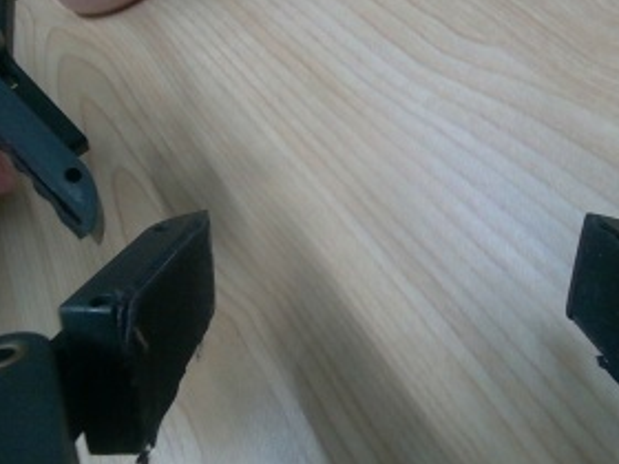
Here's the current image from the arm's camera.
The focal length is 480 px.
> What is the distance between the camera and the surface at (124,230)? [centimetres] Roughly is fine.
From the lens, the surface at (124,230) is about 16 cm away.
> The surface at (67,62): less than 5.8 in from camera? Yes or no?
no
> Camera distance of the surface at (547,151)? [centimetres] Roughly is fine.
From where the picture was taken, the surface at (547,151) is about 13 cm away.
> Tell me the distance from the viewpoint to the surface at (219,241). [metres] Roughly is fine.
Looking through the camera, the surface at (219,241) is about 0.15 m away.
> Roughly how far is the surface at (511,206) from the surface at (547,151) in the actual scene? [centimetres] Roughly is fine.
Measured point to point, the surface at (511,206) and the surface at (547,151) are 2 cm apart.
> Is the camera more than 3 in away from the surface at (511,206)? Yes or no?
yes
